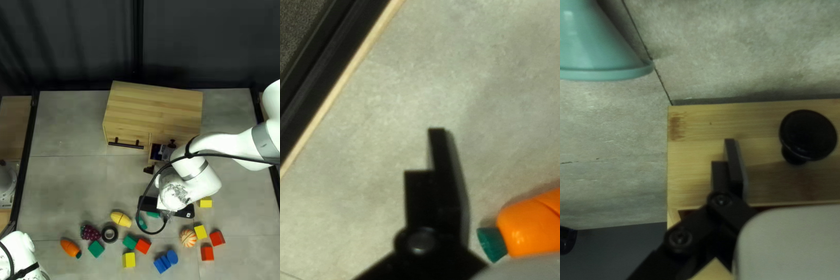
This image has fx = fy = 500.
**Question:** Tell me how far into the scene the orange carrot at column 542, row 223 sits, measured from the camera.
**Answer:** 27.1cm

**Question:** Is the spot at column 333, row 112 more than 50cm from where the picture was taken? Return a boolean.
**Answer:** false

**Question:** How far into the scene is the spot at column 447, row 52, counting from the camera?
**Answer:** 24.8cm

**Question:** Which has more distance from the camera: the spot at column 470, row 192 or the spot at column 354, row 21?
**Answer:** the spot at column 470, row 192

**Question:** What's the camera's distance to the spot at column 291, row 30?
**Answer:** 101.6cm

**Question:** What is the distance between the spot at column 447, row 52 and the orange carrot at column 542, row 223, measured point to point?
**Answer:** 10.4cm

